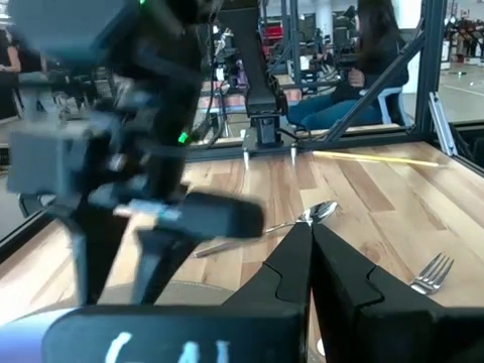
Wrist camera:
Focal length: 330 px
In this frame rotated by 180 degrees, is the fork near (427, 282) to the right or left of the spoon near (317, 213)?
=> left
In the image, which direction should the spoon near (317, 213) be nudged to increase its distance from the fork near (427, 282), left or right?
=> left
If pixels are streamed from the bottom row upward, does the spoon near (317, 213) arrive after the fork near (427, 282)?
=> yes
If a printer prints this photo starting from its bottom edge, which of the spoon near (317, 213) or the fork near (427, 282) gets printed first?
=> the fork
